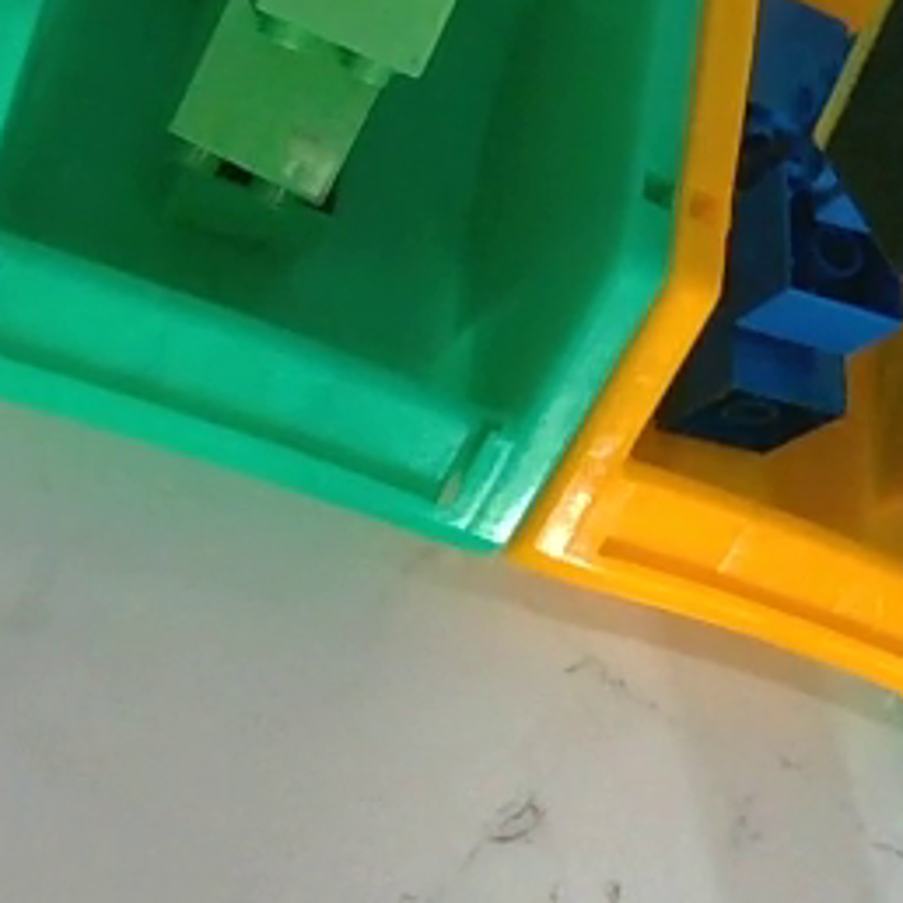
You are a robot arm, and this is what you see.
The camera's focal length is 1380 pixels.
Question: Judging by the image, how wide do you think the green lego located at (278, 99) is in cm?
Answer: 3.0 cm

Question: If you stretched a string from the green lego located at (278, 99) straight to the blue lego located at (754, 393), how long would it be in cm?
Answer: 12.2 cm

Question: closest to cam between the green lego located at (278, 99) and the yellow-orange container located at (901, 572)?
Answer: the green lego

